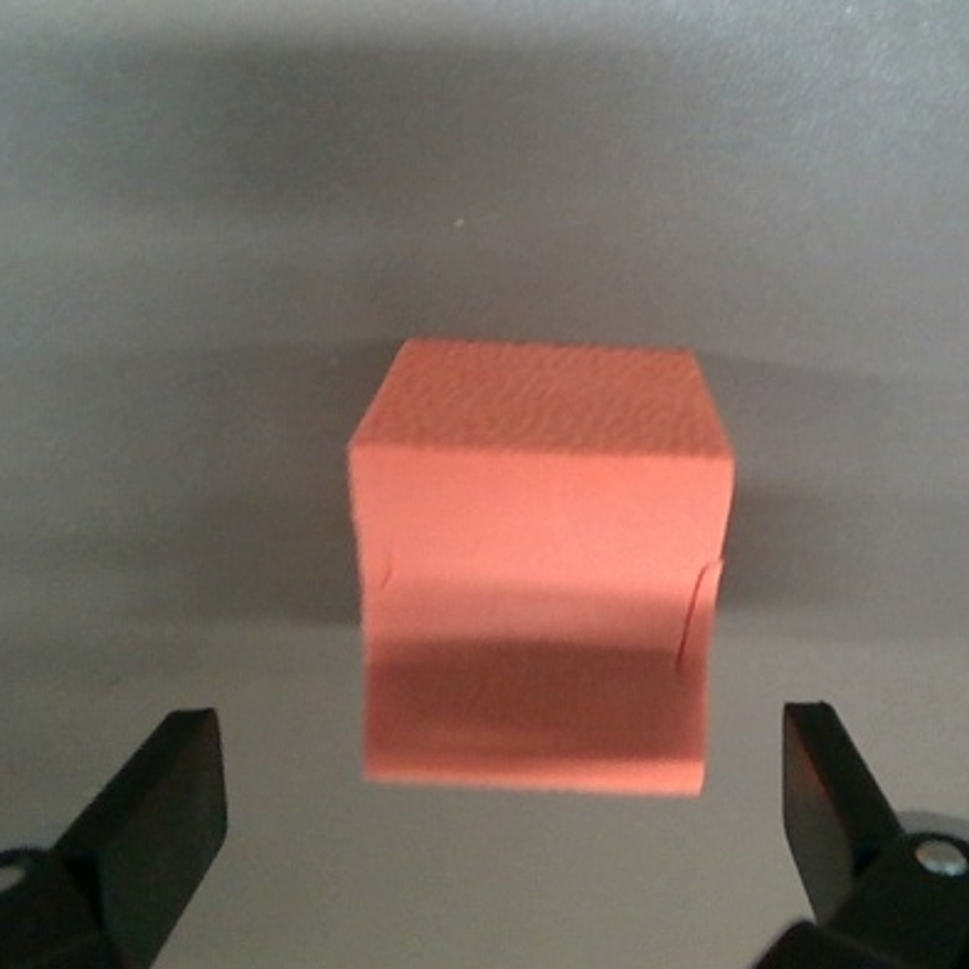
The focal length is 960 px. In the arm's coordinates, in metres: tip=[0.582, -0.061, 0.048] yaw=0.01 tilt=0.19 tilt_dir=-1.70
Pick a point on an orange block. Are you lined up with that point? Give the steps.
Orange block: pixel (541, 556)
Where the gripper would land: (506, 719)
Gap right in the image ≈ 0.006 m
Gap up in the image ≈ 0.032 m
Image right, in the arm's axes = (cos(yaw), sin(yaw)) = (cos(0.01), sin(0.01)) = (1.000, 0.010)
Image up, in the arm's axes = (-sin(yaw), cos(yaw)) = (-0.010, 1.000)
Move = gap right · image right + gap up · image up = 0.006 · (1.000, 0.010) + 0.032 · (-0.010, 1.000) = (0.006, 0.032) m
New position = tip + move = (0.582, -0.061) + (0.006, 0.032) = (0.588, -0.029) m
Distance to move = √(0.006² + 0.032²) = 0.033 m
Lined up (within 0.02 m)? 0.033 ≥ 0.02, so no
